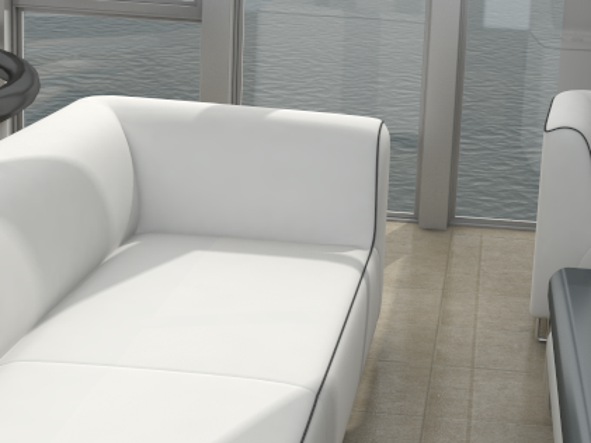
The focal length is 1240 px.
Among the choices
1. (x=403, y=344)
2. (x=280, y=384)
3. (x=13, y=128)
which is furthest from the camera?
(x=13, y=128)

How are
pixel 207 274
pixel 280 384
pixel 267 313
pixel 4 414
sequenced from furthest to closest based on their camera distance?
1. pixel 207 274
2. pixel 267 313
3. pixel 280 384
4. pixel 4 414

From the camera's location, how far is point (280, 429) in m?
2.41

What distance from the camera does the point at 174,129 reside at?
3638mm

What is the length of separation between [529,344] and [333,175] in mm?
867

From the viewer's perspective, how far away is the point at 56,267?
300cm

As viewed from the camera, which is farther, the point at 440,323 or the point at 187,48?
the point at 187,48

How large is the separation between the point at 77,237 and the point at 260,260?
1.63 ft

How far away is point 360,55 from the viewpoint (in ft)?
16.6

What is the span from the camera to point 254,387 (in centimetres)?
258

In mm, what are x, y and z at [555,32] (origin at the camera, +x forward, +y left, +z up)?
(4900, -1041, 758)

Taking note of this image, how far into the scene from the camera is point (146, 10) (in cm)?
512

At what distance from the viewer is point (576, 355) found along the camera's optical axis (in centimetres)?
276

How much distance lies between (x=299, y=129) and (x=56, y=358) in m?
1.17

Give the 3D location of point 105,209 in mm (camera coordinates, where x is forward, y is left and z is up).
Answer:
(3349, 490, 34)

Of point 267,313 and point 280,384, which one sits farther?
point 267,313

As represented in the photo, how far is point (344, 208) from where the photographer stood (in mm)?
3565

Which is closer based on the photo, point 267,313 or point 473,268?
point 267,313

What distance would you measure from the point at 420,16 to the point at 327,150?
159 cm

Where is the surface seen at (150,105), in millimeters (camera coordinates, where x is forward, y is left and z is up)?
(3699, 418, 340)

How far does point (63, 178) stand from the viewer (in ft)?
10.2

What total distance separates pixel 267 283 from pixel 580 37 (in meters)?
2.28

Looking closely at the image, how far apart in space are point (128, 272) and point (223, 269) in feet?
0.78
